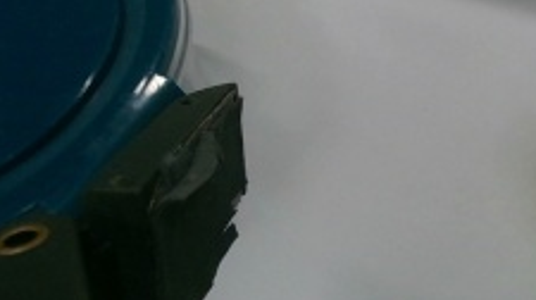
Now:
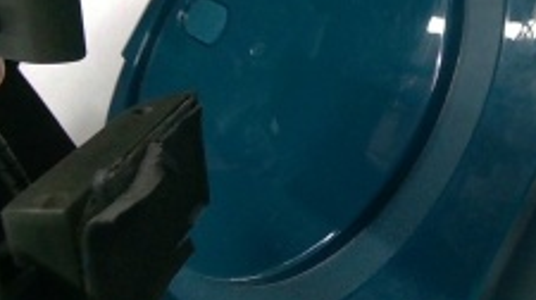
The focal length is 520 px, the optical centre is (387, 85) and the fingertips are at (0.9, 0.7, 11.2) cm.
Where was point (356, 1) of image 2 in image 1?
[48, 41]
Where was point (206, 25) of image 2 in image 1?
out of view
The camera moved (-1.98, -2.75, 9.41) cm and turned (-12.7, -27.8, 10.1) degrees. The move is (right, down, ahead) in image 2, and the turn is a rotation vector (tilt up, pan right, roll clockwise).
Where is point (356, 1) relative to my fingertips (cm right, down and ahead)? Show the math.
Match in image 1: (48, 41)
Lens distortion: small, but the parallax is too slight for a reliable depth
Depth by eye ≈ 11.2 cm
Right of the camera = (x - centre x) * depth / focal length = (356 - 387) * 11.2 / 520 = -0.7 cm
Down from the camera = (y - centre y) * depth / focal length = (1 - 85) * 11.2 / 520 = -1.8 cm
Offset = (right, down, depth) - fingertips = (-0.7, -1.8, 11.2) - (0.9, 0.7, 11.2) = (-1.6, -2.5, 0.0) cm
Between the fingers? no
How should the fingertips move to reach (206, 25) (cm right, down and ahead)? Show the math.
Match in image 1: out of view, so can't triangulate
Depth by eye ≈ 14.4 cm
Right of the camera = (x - centre x) * depth / focal length = (206 - 387) * 14.4 / 520 = -5.0 cm
Down from the camera = (y - centre y) * depth / focal length = (25 - 85) * 14.4 / 520 = -1.7 cm
Offset = (right, down, depth) - fingertips = (-5.0, -1.7, 14.4) - (0.9, 0.7, 11.2) = (-5.9, -2.4, 3.2) cm
Between the fingers? no
